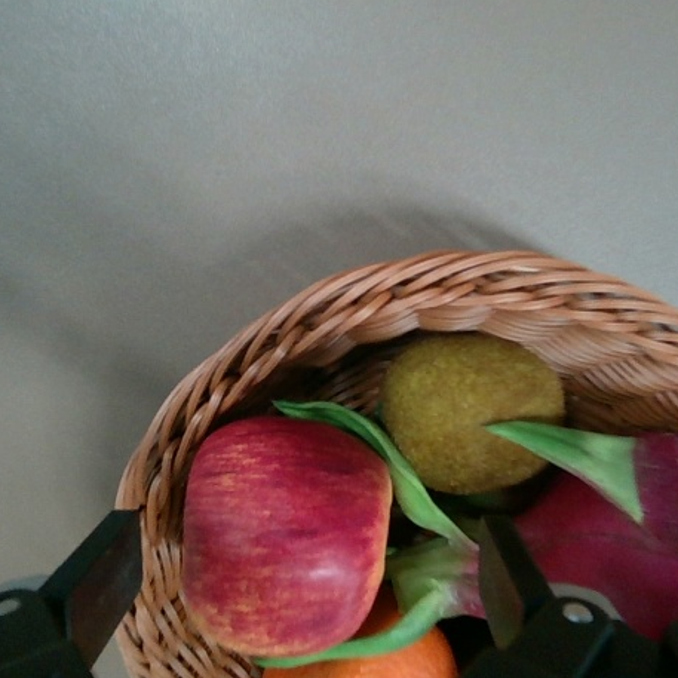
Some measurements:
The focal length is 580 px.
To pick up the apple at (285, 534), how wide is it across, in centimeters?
Roughly 5.9 centimeters.
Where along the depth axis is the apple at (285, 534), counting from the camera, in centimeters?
Roughly 15.7 centimeters.
